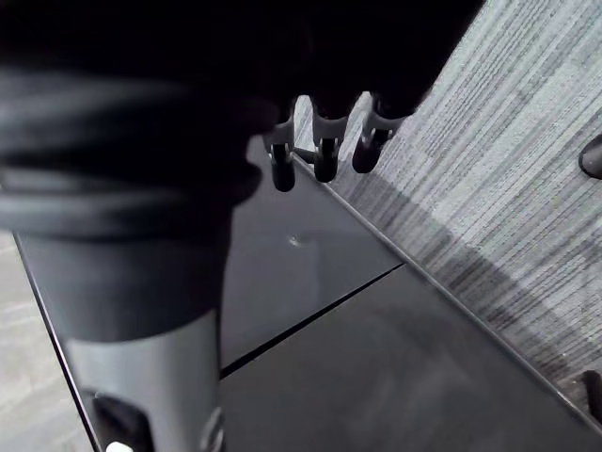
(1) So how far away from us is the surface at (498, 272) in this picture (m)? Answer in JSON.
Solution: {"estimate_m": 0.552}
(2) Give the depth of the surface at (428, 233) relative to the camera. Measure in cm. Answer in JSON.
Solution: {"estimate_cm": 62.6}
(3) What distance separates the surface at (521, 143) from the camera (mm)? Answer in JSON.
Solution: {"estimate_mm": 497}
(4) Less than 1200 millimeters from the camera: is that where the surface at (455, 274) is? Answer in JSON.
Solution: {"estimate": true}
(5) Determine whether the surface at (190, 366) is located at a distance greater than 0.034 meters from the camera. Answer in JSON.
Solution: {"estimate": true}
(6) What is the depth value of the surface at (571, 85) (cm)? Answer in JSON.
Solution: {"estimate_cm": 44.0}
